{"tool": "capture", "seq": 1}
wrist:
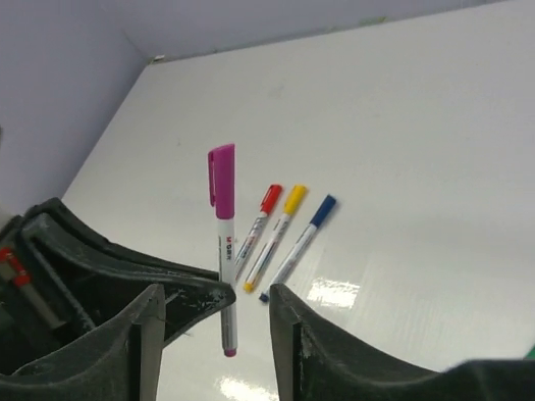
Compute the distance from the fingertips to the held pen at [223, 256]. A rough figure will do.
91 millimetres
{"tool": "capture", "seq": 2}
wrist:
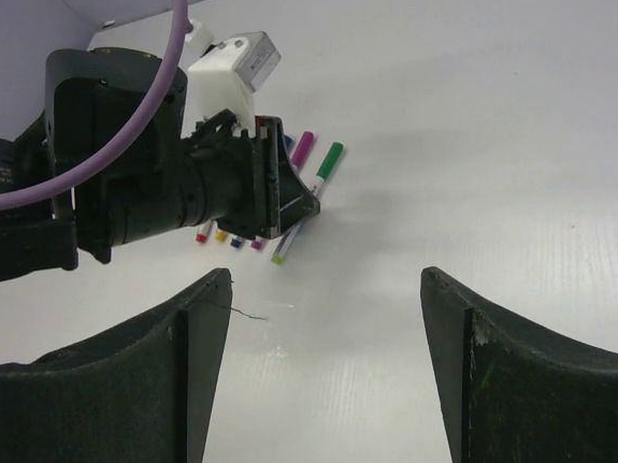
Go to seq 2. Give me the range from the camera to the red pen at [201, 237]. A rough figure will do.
477 millimetres
